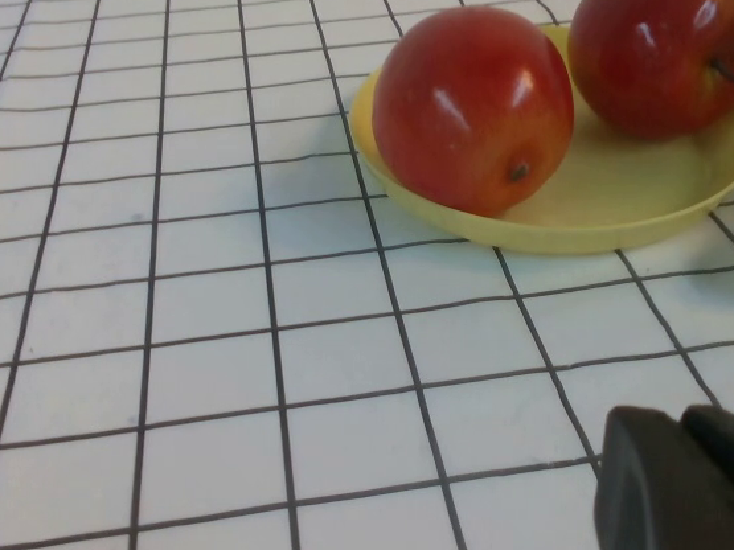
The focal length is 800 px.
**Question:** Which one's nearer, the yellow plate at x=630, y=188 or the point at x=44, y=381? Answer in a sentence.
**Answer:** Out of the yellow plate at x=630, y=188 and the point at x=44, y=381, closest to the camera is the point at x=44, y=381.

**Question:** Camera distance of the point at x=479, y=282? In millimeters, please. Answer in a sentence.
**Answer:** The point at x=479, y=282 lies at roughly 308 millimeters from the camera.

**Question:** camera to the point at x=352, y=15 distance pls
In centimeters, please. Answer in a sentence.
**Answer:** The camera sees the point at x=352, y=15 at a depth of 49.5 centimeters.

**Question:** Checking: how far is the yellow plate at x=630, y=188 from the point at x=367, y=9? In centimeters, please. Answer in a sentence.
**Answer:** Between the yellow plate at x=630, y=188 and the point at x=367, y=9, the distance is 22.9 centimeters.

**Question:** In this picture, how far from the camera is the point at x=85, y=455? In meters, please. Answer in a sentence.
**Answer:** Relative to the camera, the point at x=85, y=455 sits at a depth of 0.255 meters.

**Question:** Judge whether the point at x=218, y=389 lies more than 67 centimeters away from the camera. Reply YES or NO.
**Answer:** NO

